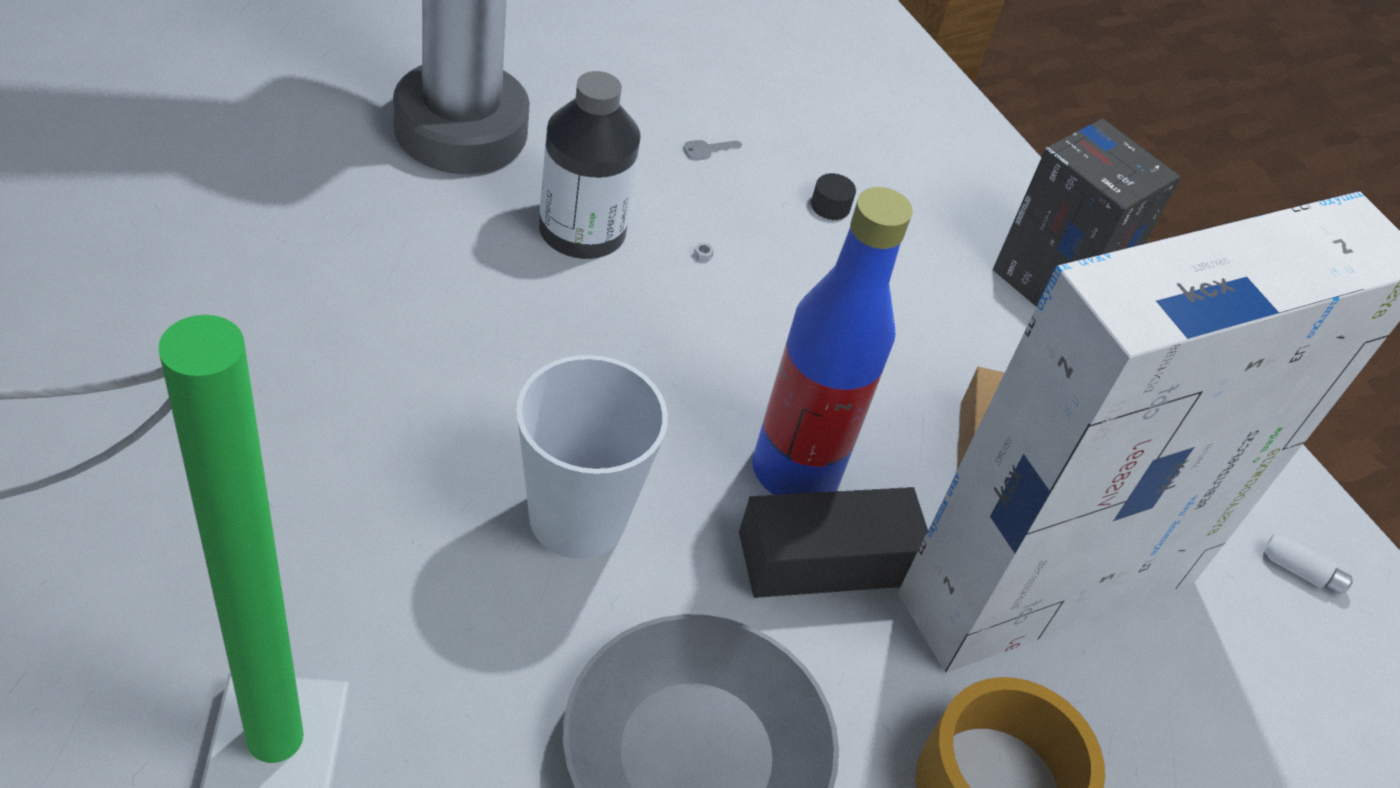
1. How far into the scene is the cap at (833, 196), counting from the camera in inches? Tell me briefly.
The camera is separated from the cap at (833, 196) by 41.6 inches.
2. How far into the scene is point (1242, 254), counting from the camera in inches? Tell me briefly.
The camera is separated from point (1242, 254) by 26.2 inches.
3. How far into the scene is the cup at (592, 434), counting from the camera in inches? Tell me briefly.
The camera is separated from the cup at (592, 434) by 33.3 inches.
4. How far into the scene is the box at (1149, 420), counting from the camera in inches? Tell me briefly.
The camera is separated from the box at (1149, 420) by 26.4 inches.
